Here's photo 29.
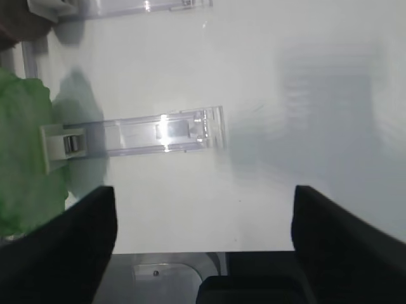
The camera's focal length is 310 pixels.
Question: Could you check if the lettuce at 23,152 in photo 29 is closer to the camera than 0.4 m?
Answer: yes

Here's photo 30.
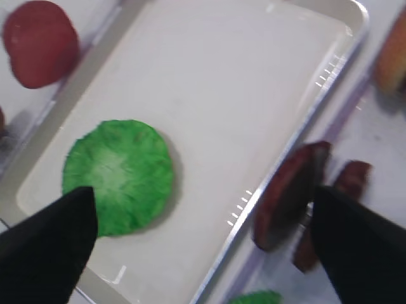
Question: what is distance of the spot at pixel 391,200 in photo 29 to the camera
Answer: The picture puts the spot at pixel 391,200 in photo 29 at a depth of 0.266 m.

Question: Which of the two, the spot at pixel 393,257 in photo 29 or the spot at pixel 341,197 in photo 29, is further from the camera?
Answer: Of the spot at pixel 393,257 in photo 29 and the spot at pixel 341,197 in photo 29, the one with the larger depth is the spot at pixel 341,197 in photo 29.

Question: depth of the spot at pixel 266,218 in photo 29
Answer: The camera sees the spot at pixel 266,218 in photo 29 at a depth of 0.280 m.

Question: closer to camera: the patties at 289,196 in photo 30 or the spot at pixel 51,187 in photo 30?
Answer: Depth-wise, of the patties at 289,196 in photo 30 and the spot at pixel 51,187 in photo 30, the nearer is the patties at 289,196 in photo 30.

